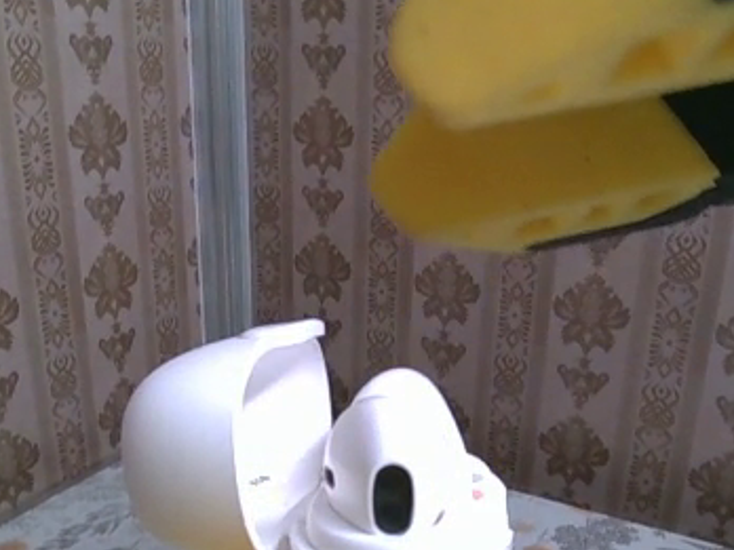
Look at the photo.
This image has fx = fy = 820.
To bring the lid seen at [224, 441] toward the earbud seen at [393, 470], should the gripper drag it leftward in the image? No.
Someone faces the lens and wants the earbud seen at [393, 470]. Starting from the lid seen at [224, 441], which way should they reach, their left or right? Left.
